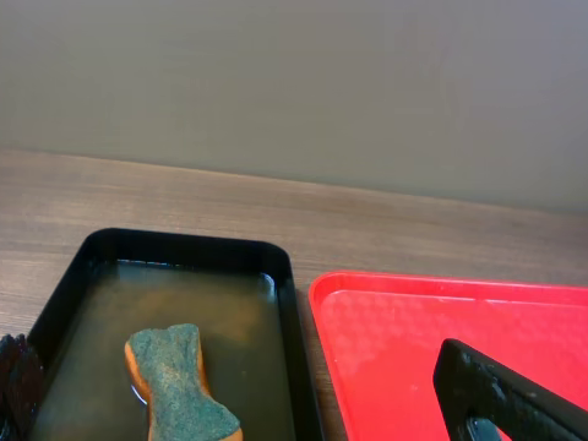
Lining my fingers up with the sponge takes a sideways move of 50mm left.
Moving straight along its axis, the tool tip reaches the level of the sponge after 131mm.
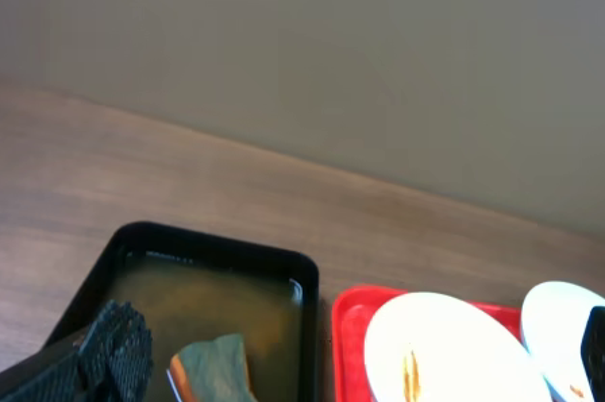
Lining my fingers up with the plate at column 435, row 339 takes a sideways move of 72mm right.
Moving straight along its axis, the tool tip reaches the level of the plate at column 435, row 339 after 256mm.
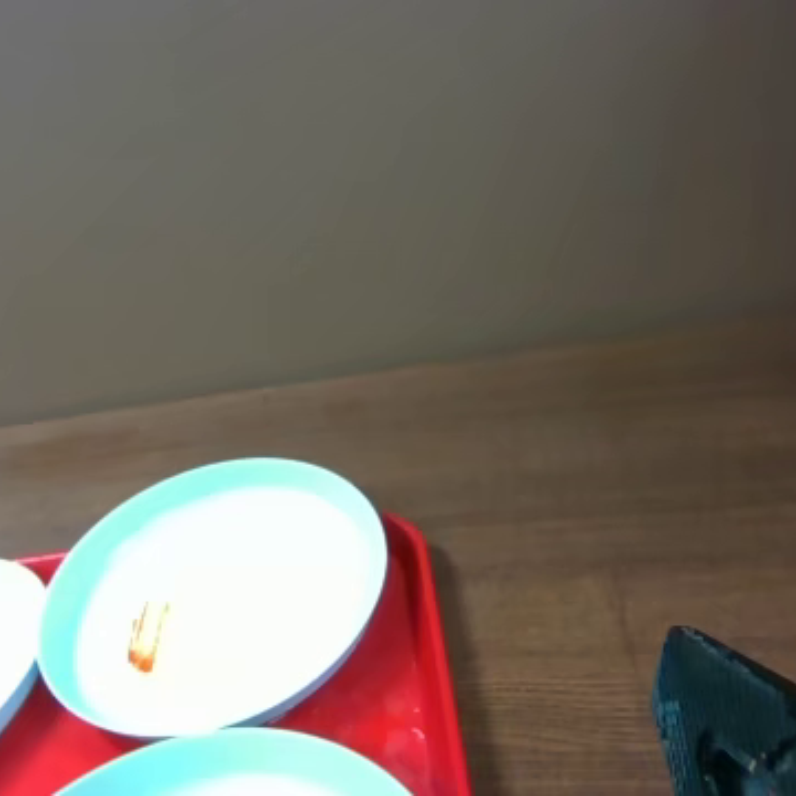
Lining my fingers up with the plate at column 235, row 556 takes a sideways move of 45mm left.
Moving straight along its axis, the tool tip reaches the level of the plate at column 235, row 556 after 265mm.
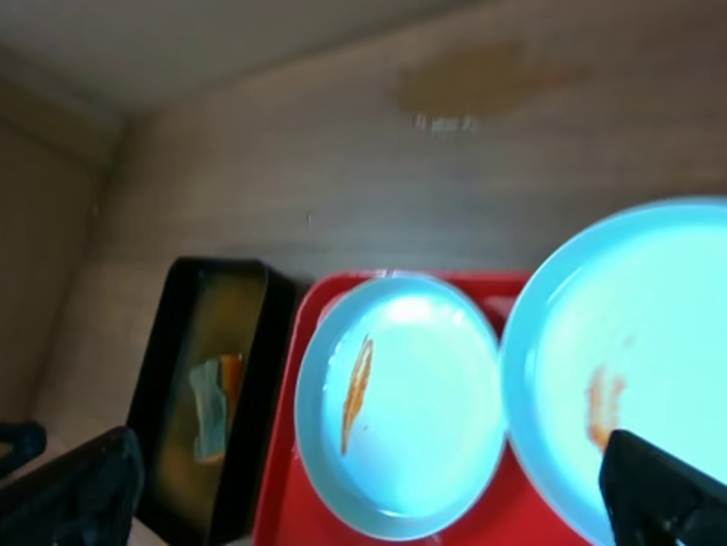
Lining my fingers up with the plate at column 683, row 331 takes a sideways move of 167mm right.
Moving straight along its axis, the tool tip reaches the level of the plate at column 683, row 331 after 154mm.
